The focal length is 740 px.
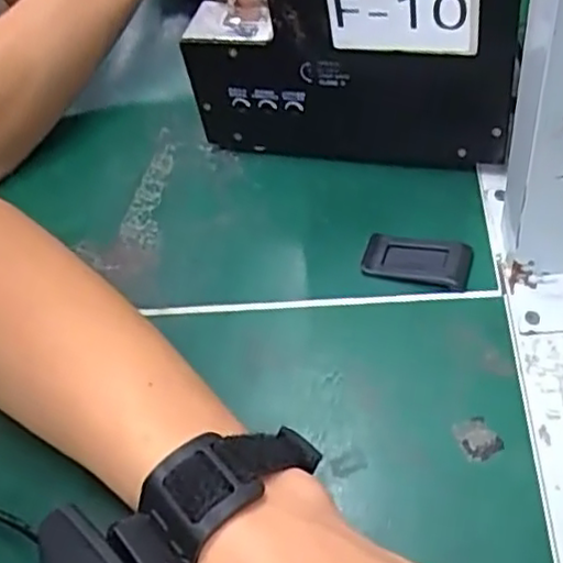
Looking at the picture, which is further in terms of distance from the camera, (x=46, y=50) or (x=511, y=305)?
(x=46, y=50)

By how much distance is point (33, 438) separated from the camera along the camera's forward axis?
0.340 m

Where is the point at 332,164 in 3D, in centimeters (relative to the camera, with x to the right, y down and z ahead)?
(3.1, -7.1, 44.5)

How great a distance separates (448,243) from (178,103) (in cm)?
21.7

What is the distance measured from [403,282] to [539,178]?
0.300ft

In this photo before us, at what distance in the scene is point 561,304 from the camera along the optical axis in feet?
1.171

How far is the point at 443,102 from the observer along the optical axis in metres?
0.395

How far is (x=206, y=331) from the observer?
376mm

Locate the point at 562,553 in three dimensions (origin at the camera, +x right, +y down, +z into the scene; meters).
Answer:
(0.111, 0.108, 0.289)

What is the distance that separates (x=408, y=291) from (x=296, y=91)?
0.426 ft

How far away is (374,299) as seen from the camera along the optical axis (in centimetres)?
37.9

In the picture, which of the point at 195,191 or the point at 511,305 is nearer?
the point at 511,305

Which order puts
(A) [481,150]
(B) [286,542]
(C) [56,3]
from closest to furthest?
(B) [286,542] → (A) [481,150] → (C) [56,3]

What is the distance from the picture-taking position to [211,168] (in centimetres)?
45.8

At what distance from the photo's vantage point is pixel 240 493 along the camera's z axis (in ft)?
0.895

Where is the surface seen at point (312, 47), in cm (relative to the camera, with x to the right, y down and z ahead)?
(1.7, -12.4, 38.7)

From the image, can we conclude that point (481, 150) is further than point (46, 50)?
No

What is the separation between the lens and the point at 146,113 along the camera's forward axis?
0.500 metres

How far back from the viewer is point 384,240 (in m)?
0.400

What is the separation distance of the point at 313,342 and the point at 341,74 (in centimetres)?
14.6

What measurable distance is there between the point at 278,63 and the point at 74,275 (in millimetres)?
156

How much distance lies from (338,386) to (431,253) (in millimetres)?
93

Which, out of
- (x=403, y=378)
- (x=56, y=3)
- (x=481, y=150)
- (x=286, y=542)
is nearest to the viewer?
(x=286, y=542)
